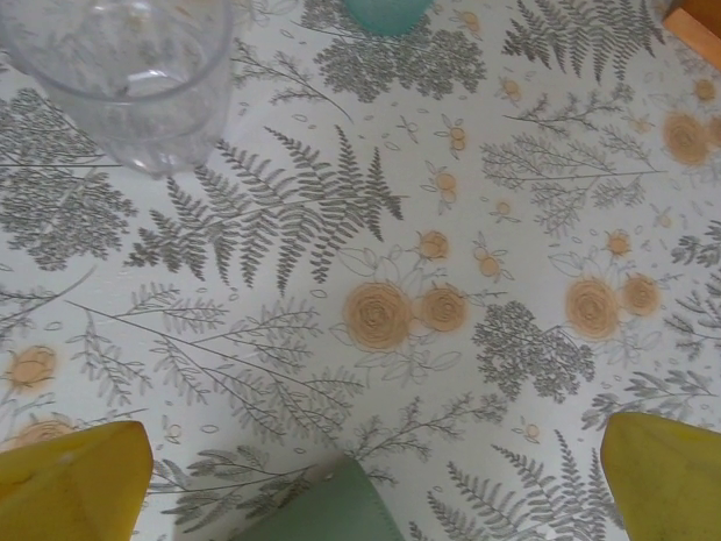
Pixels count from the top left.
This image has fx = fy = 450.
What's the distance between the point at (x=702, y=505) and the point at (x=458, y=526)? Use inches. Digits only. 8.3
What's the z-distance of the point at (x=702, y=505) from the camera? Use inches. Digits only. 2.6
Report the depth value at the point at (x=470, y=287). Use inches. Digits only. 11.0
